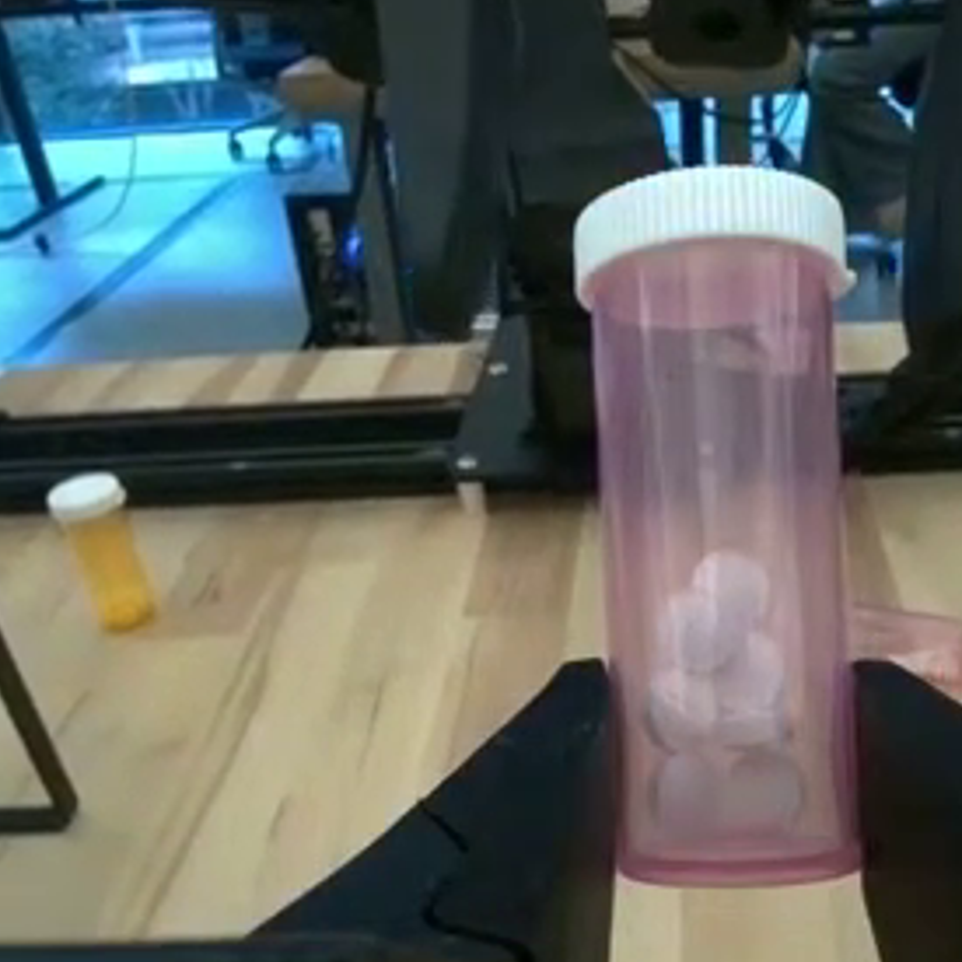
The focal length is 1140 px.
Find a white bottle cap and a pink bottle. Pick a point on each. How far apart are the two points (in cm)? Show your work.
White bottle cap: at (715, 201), depth ≈ 9.8 cm
Pink bottle: at (715, 278), depth ≈ 9.9 cm
Offset in the image plane ≈ 0.7 cm
Depth offset = 9.9 − 9.8 = 0.1 cm
Straight-line distance = √(offset in the image plane² + depth offset²) = √(0.7² + 0.1²) = 0.7 cm
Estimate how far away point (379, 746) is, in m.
0.40
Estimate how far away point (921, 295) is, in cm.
11.3
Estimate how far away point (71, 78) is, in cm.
398.7
